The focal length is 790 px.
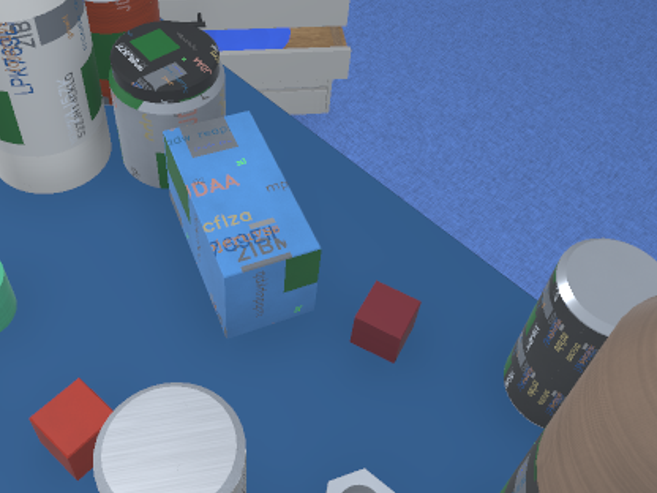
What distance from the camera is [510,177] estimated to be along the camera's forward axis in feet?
5.96

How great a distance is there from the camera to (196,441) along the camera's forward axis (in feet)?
1.15

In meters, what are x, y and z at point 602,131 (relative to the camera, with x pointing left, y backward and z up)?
(-0.683, -1.935, 0.286)

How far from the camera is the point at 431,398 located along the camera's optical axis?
507mm

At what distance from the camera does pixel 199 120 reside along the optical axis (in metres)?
0.54

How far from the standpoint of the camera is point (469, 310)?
0.55 metres

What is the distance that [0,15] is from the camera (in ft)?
1.49

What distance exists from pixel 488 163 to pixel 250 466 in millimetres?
1467

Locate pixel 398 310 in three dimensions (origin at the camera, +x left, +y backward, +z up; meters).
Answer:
(-0.045, -0.506, -0.041)

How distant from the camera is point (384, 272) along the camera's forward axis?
563mm

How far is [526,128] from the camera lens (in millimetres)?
1919
